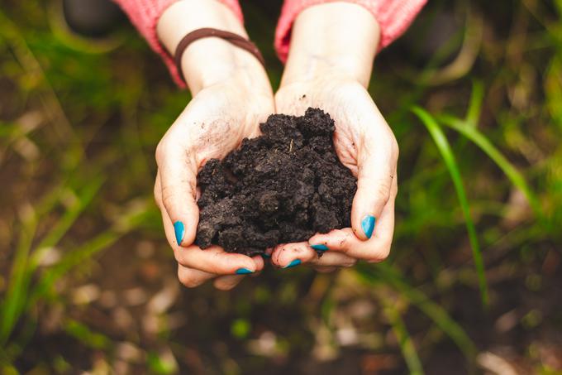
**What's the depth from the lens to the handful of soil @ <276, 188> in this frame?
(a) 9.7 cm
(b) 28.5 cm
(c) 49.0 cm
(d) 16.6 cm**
c

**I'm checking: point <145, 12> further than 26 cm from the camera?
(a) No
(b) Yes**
b

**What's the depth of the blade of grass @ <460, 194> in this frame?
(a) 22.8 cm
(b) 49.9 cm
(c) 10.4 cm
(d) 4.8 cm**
b

